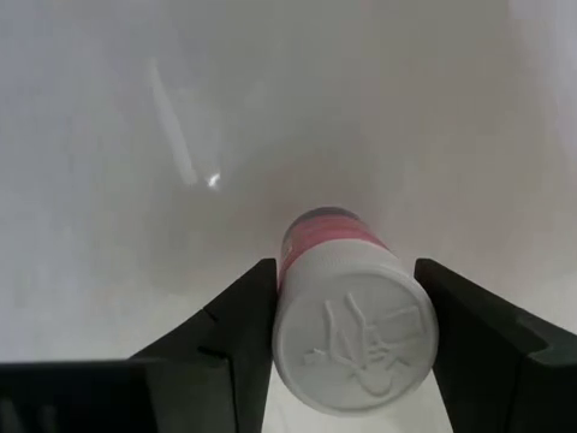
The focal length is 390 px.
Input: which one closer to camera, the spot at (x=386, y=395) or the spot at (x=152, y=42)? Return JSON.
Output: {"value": "spot at (x=386, y=395)"}
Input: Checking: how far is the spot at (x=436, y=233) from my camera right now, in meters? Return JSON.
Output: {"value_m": 0.185}
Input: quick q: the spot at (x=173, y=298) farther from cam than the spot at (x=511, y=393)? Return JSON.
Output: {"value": true}
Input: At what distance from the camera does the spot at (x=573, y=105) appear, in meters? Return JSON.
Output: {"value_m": 0.187}
